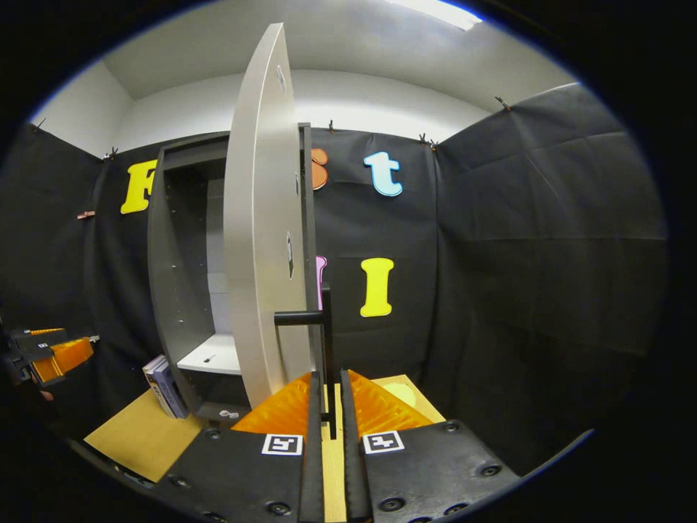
[request] From the camera's viewpoint, is the point at (308, 198) closer in than the point at (388, 213)? Return JSON.
[reply] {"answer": true}
[request] Which is closest to the camera between the point at (345, 388) and the point at (465, 265)? Return JSON.
[reply] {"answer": "point at (345, 388)"}
[request] So how far away from us is the point at (368, 181) in this picture, in centimeters? Return JSON.
[reply] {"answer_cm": 93.1}
[request] In three-dimensional space, how far apart are the point at (465, 265) and the point at (308, 198), in centimeters? Return JSON.
[reply] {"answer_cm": 73.3}
[request] Please report the distance between the lens and the point at (481, 211). [centimeters] Return JSON.
[reply] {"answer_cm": 76.1}
[request] The point at (362, 139) and the point at (345, 388): distance, in centimeters? Return JSON.
[reply] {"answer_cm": 108.6}
